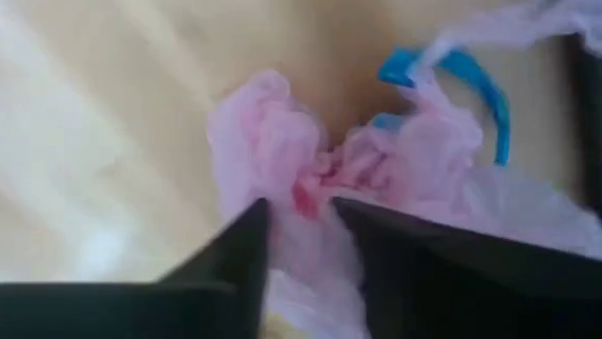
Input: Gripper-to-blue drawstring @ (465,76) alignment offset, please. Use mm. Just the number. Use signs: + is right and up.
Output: +79, +34
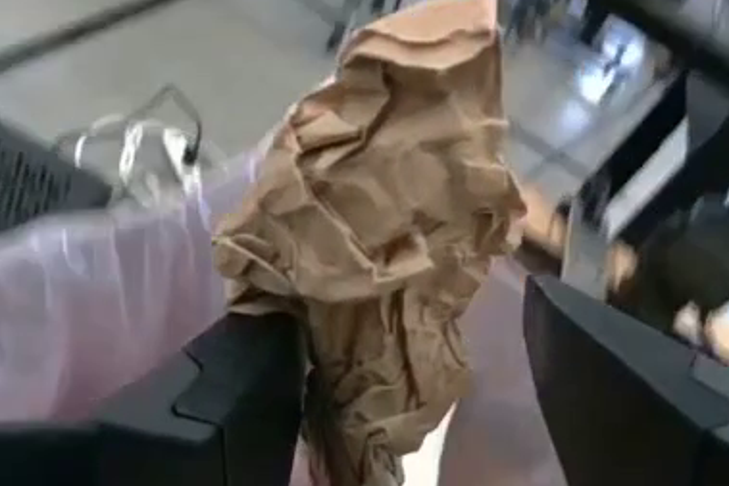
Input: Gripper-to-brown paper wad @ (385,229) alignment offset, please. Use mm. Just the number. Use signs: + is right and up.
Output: -8, +22
